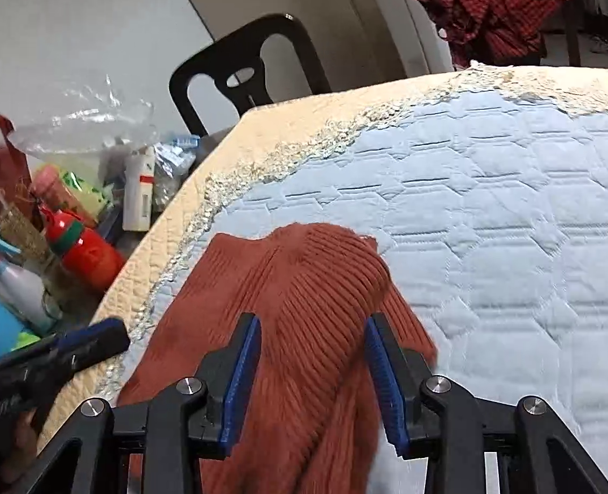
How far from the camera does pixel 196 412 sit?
7.4 centimetres

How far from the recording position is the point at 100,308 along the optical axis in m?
0.38

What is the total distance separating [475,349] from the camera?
156 mm

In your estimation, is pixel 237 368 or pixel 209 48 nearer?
pixel 237 368

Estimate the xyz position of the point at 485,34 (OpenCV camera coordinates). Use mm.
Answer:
(502, -588, 678)

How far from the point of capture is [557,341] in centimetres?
13.3

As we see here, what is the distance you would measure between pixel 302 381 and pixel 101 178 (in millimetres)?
576

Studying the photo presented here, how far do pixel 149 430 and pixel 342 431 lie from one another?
95mm

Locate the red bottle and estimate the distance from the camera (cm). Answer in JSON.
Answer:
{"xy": [86, 249], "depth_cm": 38.8}

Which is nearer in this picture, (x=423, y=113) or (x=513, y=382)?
(x=513, y=382)

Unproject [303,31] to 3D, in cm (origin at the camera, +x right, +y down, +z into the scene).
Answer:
(-0.4, -46.8, 61.1)

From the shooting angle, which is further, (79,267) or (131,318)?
(79,267)

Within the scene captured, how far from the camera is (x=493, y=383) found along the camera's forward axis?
13.9 centimetres

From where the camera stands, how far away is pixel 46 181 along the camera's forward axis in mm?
533

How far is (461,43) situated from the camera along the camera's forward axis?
725mm

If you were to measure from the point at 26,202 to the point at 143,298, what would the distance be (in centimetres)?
50.4

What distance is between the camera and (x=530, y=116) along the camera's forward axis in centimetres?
25.4

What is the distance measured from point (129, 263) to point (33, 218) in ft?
1.30
